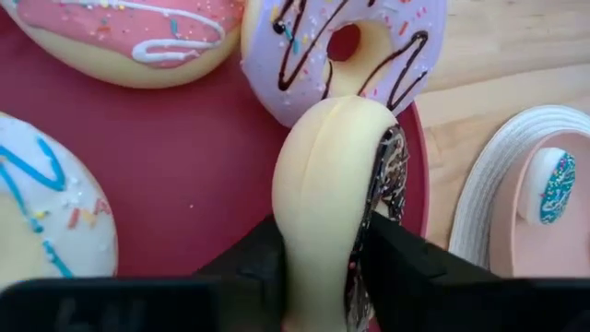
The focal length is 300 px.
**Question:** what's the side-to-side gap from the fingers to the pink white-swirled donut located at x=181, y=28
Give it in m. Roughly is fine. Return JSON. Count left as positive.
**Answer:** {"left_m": 0.05}

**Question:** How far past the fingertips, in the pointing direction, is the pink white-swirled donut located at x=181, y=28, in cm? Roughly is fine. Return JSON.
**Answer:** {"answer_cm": 1}

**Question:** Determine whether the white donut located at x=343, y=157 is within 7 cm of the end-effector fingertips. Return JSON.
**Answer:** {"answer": true}

